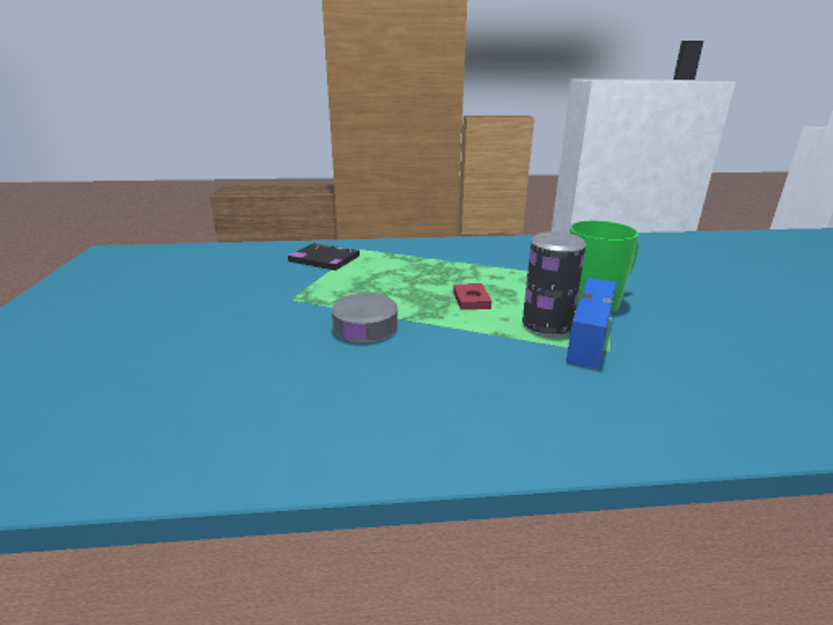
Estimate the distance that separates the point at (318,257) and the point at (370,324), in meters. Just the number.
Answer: 0.298
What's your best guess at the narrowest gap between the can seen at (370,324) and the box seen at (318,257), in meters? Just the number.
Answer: 0.173
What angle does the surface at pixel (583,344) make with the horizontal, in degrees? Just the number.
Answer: 90
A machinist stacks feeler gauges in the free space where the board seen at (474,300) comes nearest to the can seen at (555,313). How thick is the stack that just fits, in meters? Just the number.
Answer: 0.052
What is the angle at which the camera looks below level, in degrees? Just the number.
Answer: 26
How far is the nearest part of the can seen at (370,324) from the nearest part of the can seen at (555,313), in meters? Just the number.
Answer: 0.167
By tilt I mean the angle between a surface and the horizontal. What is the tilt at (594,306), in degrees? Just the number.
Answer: 0
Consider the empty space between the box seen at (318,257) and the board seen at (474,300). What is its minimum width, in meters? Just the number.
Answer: 0.210
